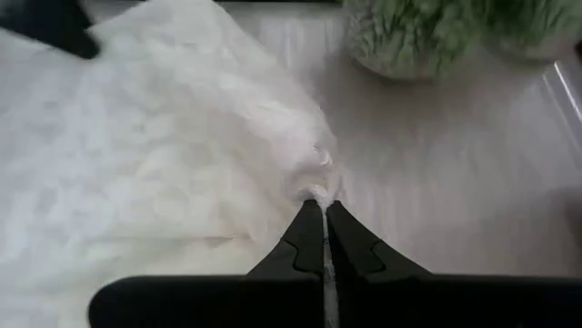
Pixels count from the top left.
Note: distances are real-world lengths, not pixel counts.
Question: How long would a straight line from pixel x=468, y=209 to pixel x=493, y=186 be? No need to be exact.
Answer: 1 inch

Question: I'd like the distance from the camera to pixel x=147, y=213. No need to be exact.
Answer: 7 inches

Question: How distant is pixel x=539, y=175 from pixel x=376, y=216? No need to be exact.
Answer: 5 inches

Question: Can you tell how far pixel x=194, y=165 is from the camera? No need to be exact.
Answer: 7 inches

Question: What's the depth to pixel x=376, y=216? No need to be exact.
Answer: 7 inches

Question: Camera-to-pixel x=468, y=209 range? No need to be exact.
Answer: 7 inches

